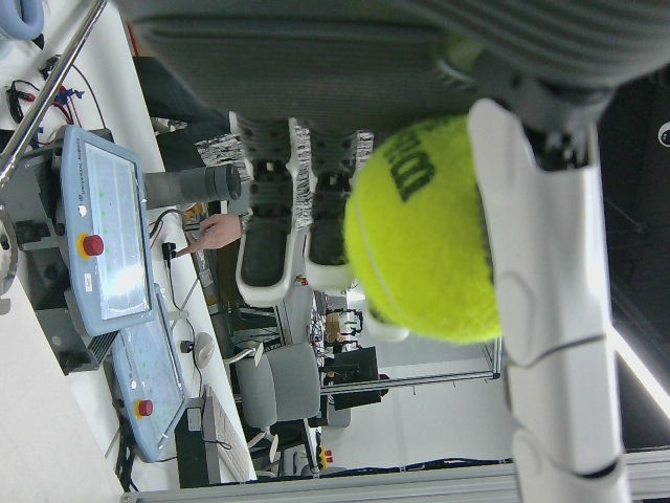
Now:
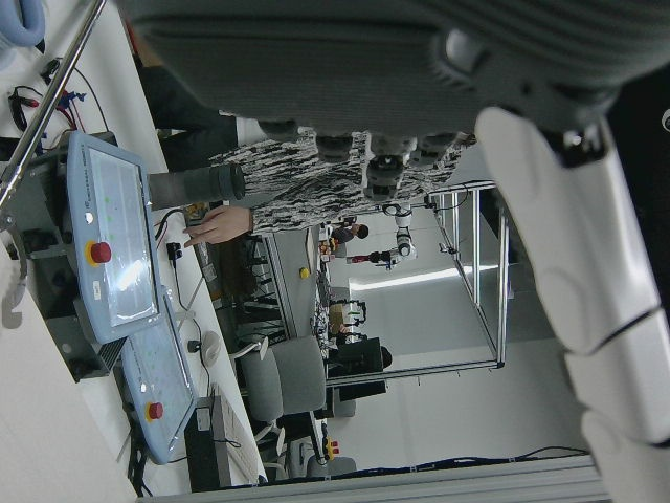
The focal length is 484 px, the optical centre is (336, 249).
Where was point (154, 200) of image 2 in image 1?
[150, 198]
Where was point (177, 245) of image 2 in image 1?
[172, 245]
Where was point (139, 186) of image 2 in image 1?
[135, 183]
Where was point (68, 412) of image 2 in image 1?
[56, 403]
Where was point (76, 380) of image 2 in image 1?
[66, 374]
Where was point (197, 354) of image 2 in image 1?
[190, 355]
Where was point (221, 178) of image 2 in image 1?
[217, 178]
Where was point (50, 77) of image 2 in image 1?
[48, 72]
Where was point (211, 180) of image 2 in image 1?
[207, 180]
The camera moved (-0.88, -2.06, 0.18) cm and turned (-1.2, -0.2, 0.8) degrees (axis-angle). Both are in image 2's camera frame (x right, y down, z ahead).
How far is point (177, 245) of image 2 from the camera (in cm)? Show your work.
In image 1: (172, 245)
Lens distortion: small
Without the rotation = (172, 245) rotated by (1.2, 0.2, -0.8) degrees = (174, 237)
Shift in y = 237 - 245 = -8 px, too small to triangulate
Estimated depth ≈ 121.6 cm
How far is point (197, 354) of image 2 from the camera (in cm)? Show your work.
In image 1: (190, 355)
Lens distortion: small
Without the rotation = (190, 355) rotated by (1.2, 0.2, -0.8) degrees = (194, 346)
Shift in y = 346 - 354 = -8 px, too small to triangulate
Estimated depth ≈ 128.5 cm
